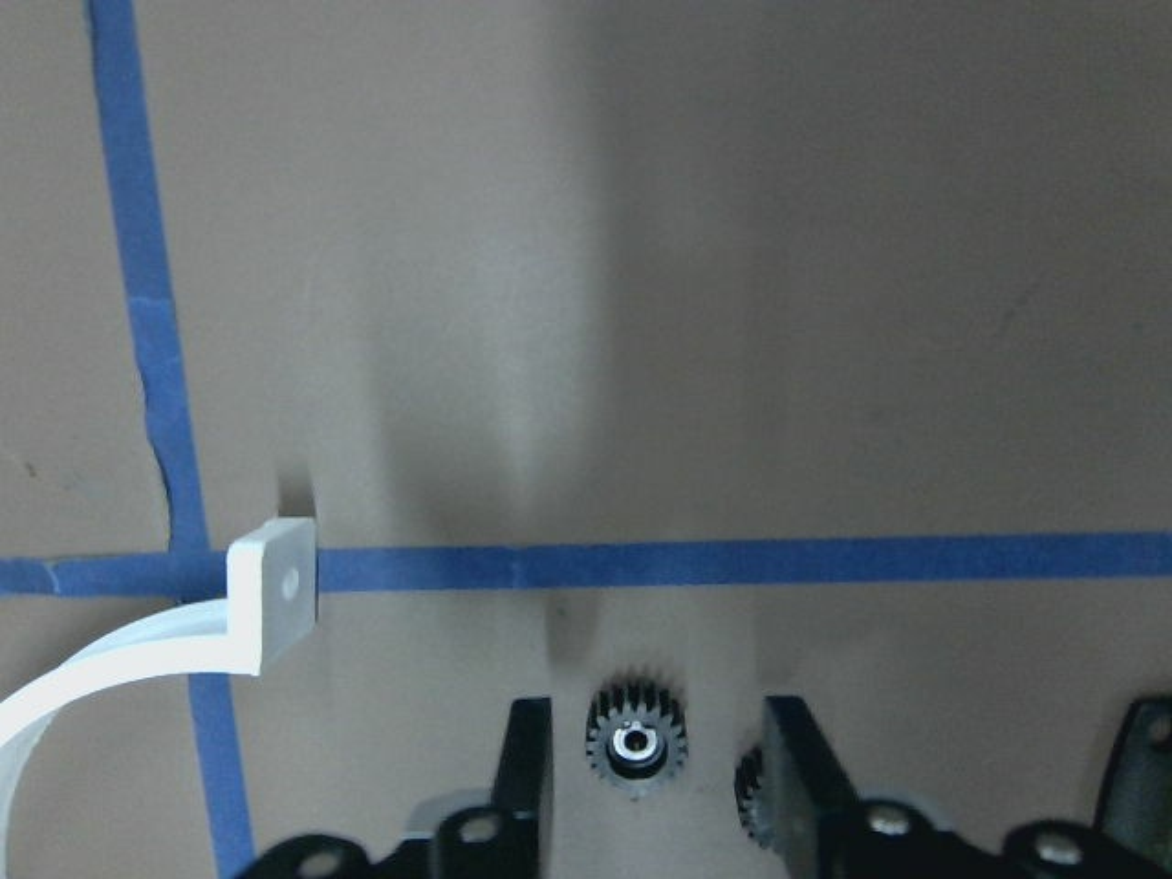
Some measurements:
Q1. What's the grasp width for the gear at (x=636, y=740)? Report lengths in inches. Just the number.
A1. 0.9

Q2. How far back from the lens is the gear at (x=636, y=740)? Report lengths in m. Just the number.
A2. 0.191

